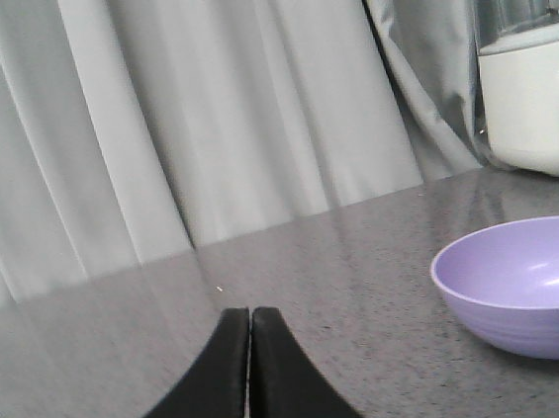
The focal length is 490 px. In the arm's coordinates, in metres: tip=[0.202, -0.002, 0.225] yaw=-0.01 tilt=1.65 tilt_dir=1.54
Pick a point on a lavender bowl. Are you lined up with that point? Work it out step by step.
Lavender bowl: at (502, 277)
Where the gripper would land, going straight down: below the picture
Offset right in the picture ~ 0.161 m
Offset up in the picture ~ 0.226 m
Picture right, in the arm's axes = (cos(yaw), sin(yaw)) = (cos(-0.01), sin(-0.01)) = (1.000, -0.010)
Picture up, in the arm's axes = (-sin(yaw), cos(yaw)) = (0.010, 1.000)
Move = offset right * picture right + offset up * picture up = 0.161 * (1.000, -0.010) + 0.226 * (0.010, 1.000) = (0.163, 0.224) m
New position = tip + move = (0.202, -0.002) + (0.163, 0.224) = (0.365, 0.222) m
Length of the move = sqrt(0.163**2 + 0.224**2) = 0.277 m
Lined up (within 0.02 m)? 0.277 >= 0.02, so no
